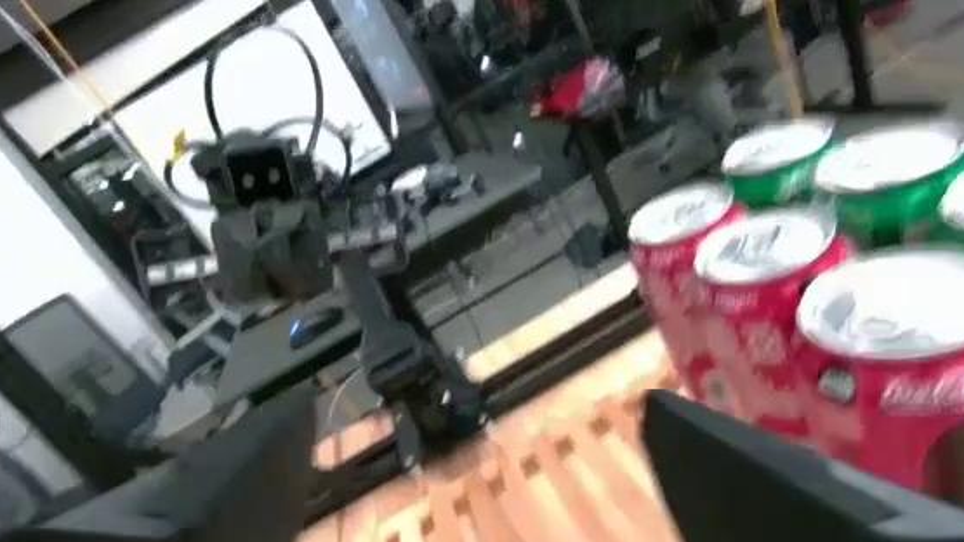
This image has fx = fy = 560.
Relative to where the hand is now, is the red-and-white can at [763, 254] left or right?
right
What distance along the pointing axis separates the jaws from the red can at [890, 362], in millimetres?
53 mm
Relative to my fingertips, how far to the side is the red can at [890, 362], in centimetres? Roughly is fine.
right by 12 cm
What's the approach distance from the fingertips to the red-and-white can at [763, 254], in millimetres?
132 mm
